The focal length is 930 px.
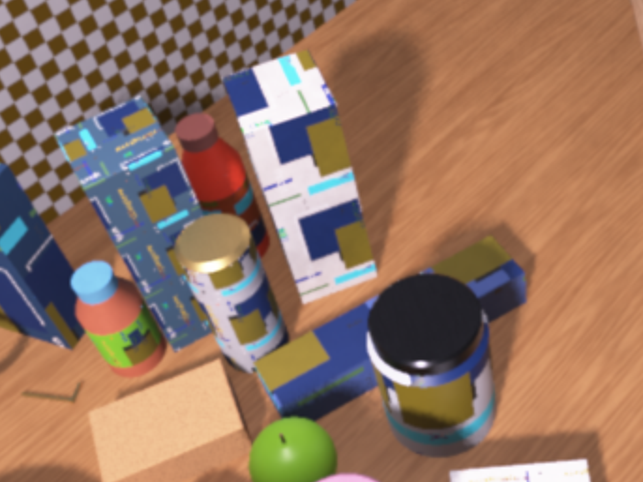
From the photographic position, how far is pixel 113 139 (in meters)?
0.651

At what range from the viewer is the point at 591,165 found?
810 millimetres

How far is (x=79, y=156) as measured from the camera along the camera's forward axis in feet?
2.118

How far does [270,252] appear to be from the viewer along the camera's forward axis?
0.816 m

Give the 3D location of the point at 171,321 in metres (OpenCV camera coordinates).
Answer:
(-0.115, 0.063, 0.740)

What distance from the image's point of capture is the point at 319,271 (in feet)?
2.456

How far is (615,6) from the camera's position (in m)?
0.949

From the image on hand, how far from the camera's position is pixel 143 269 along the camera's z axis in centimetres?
69.2

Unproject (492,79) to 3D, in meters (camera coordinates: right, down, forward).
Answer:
(0.168, -0.159, 0.910)

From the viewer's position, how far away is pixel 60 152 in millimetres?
1100

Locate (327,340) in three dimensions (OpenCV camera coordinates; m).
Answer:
(0.004, 0.073, 0.694)

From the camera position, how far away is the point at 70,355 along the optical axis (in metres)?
0.785
